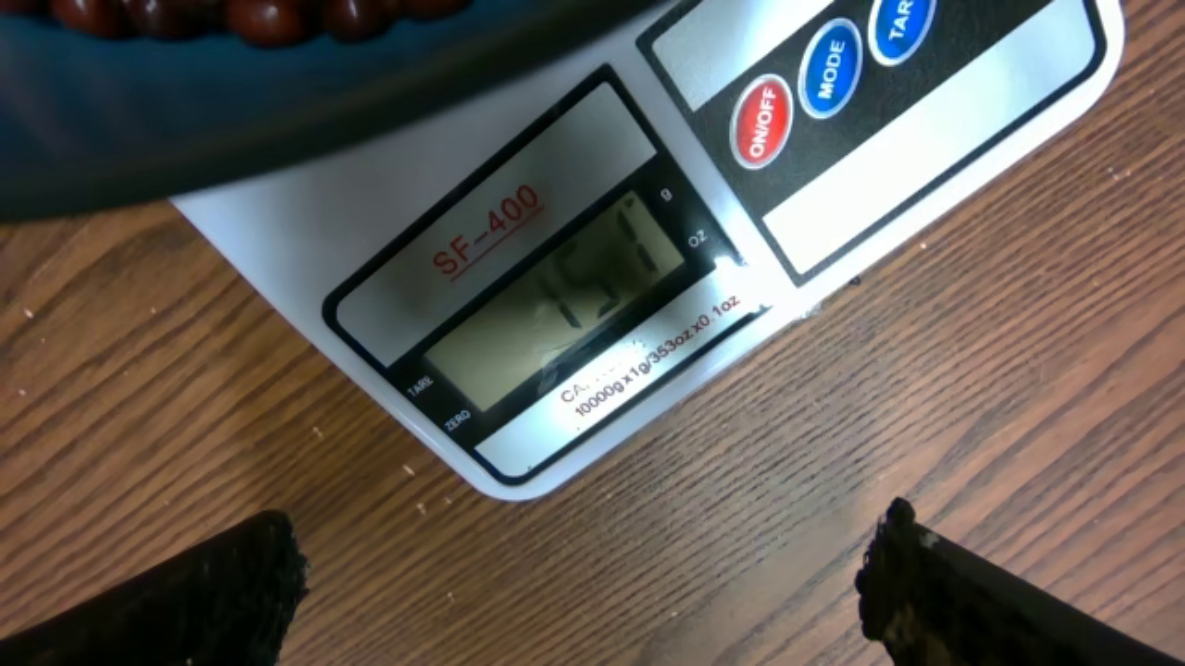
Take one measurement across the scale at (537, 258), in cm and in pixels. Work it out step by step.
Physical span ~ 15.6 cm
Opposite edges: (329, 358), (1120, 47)
Span in the image = sqrt((1120 - 329)**2 + (358 - 47)**2) = 850 px
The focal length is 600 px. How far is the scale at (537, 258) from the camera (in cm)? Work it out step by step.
Depth = focal length * physical span / span in the image = 600 * 15.6 / 850 = 11.0 cm
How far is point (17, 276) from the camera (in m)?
0.127
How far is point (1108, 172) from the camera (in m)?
0.130
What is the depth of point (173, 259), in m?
0.127
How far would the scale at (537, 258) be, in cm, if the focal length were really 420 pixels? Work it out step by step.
Depth = focal length * physical span / span in the image = 420 * 15.6 / 850 = 7.7 cm
